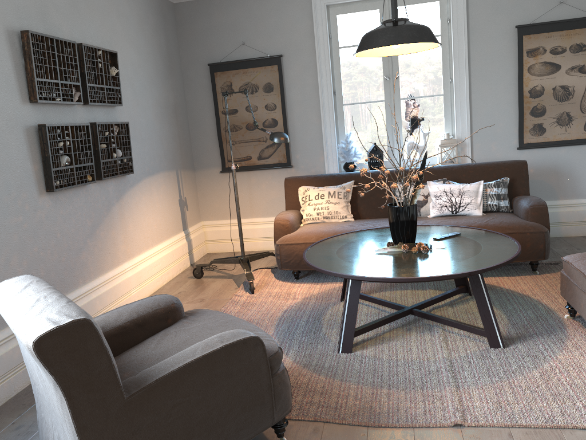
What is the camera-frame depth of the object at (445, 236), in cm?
331.9
